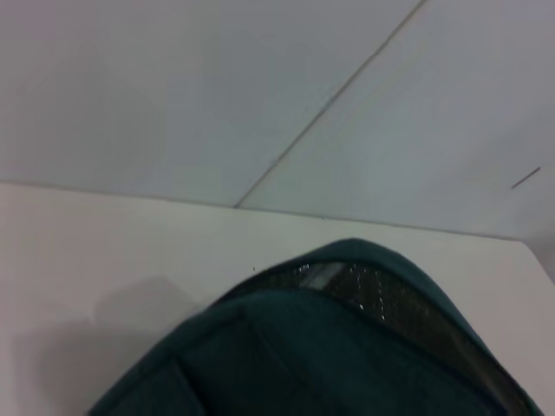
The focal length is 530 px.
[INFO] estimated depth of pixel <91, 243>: 0.389 meters
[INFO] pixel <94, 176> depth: 0.401 meters
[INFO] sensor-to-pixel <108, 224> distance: 0.409 meters
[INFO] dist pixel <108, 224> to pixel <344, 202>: 0.266 meters
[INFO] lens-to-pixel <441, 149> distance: 0.545 meters
